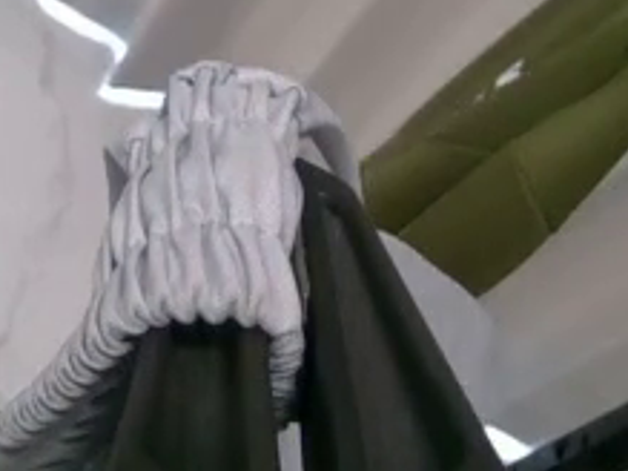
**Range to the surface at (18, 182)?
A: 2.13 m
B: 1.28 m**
B

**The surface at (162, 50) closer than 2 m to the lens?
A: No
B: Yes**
B

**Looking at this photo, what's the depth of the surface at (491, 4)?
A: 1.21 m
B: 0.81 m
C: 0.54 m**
A

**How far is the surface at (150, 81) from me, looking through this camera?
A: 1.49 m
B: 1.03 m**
A

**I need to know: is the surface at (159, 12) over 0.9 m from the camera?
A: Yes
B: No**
A

